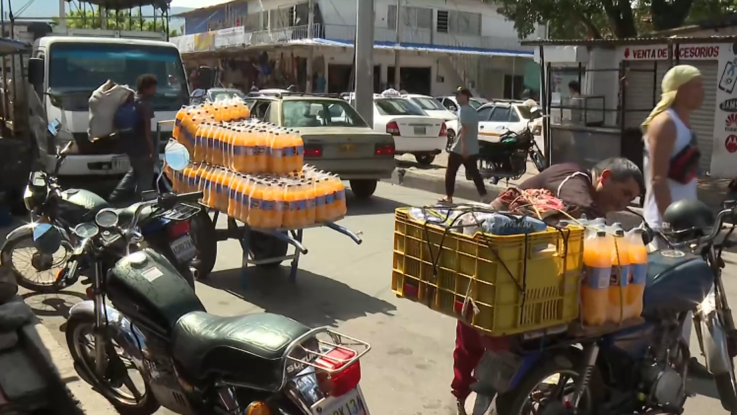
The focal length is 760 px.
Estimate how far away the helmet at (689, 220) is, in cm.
403.1
